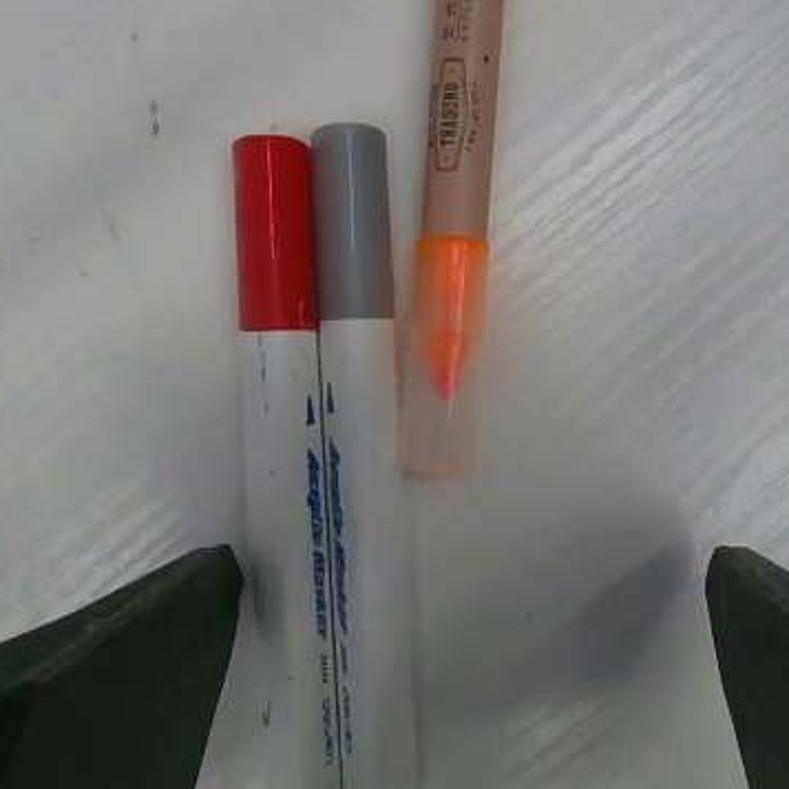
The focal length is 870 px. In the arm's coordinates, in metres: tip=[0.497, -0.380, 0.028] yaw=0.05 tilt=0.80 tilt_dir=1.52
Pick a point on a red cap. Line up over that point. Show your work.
Red cap: pixel (270, 171)
Going straight down, the gripper lands at: (470, 553)
Gap right in the image ≈ -0.031 m
Gap up in the image ≈ 0.063 m
Image right, in the arm's axes = (cos(yaw), sin(yaw)) = (cos(0.05), sin(0.05)) = (0.999, 0.050)
Image up, in the arm's axes = (-sin(yaw), cos(yaw)) = (-0.050, 0.999)
Move = gap right × image right + gap up × image up = -0.031 × (0.999, 0.050) + 0.063 × (-0.050, 0.999) = (-0.034, 0.061) m
New position = tip + move = (0.497, -0.380) + (-0.034, 0.061) = (0.463, -0.319) m
Distance to move = √((-0.034)² + 0.061²) = 0.070 m
Lined up before the move (within 0.02 m)? 0.070 ≥ 0.02, so no
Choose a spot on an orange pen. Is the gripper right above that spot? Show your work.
Orange pen: pixel (451, 248)
Going straight down, the gripper lands at: (470, 553)
Gap right in the image ≈ -0.002 m
Gap up in the image ≈ 0.051 m
Image right, in the arm's axes = (cos(yaw), sin(yaw)) = (cos(0.05), sin(0.05)) = (0.999, 0.050)
Image up, in the arm's axes = (-sin(yaw), cos(yaw)) = (-0.050, 0.999)
Move = gap right × image right + gap up × image up = -0.002 × (0.999, 0.050) + 0.051 × (-0.050, 0.999) = (-0.005, 0.051) m
New position = tip + move = (0.497, -0.380) + (-0.005, 0.051) = (0.492, -0.329) m
Distance to move = √((-0.005)² + 0.051²) = 0.051 m
Lined up (within 0.02 m)? 0.051 ≥ 0.02, so no
